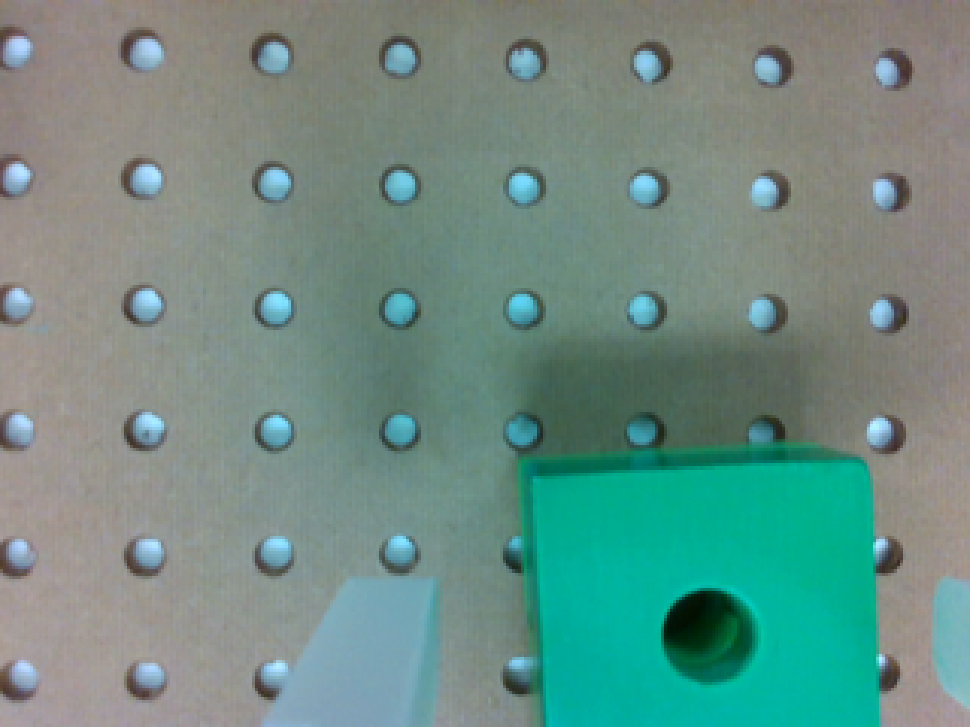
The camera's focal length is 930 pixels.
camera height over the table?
~7.5 inches.
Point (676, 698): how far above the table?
~1.2 inches.
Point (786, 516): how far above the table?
~1.2 inches.
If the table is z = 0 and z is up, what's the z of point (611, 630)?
~1.2 inches.
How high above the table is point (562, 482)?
~1.2 inches.
